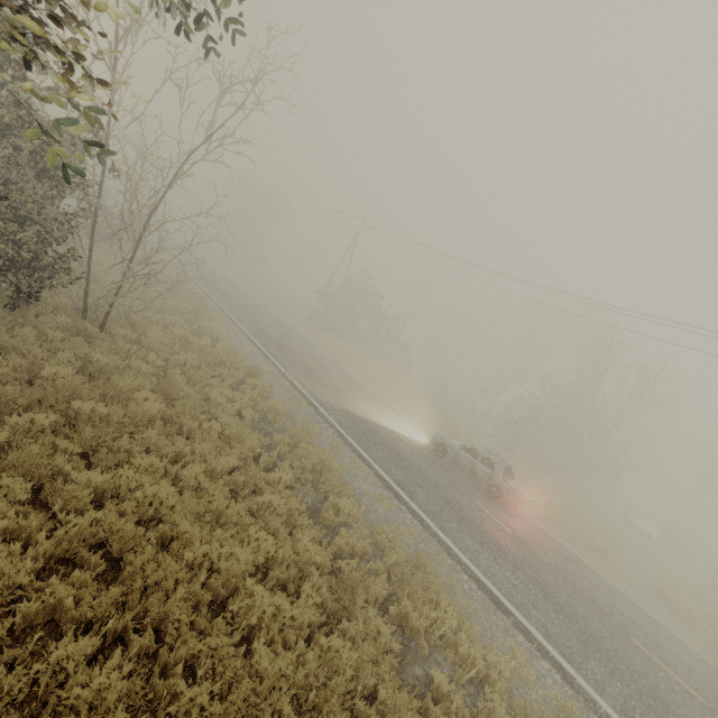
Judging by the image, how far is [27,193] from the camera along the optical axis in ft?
26.4

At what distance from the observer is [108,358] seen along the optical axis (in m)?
9.32

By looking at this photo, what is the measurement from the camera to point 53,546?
4.36 m

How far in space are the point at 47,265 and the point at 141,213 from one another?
18530mm

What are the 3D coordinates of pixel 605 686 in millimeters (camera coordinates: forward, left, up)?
(7016, -4812, -6391)

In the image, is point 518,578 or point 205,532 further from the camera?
point 518,578

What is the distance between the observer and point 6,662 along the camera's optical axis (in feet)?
11.2

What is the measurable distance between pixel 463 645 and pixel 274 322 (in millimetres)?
23197

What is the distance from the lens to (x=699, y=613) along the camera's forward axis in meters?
13.0

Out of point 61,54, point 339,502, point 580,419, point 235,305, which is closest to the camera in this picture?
point 61,54

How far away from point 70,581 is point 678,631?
671 inches

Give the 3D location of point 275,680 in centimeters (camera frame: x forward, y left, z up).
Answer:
(417, 97, -373)

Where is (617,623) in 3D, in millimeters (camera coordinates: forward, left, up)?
(9508, -6849, -6997)

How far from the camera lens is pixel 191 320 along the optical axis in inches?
631

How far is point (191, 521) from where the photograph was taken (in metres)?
5.72

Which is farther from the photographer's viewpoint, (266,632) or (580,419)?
(580,419)

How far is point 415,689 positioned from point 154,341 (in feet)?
35.0

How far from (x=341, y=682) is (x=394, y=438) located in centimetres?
1057

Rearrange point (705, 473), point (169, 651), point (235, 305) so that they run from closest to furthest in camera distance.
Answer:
point (169, 651)
point (235, 305)
point (705, 473)

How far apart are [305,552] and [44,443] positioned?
4.65 m

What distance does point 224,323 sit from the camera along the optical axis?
19.4 metres

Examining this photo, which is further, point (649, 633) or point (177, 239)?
point (177, 239)
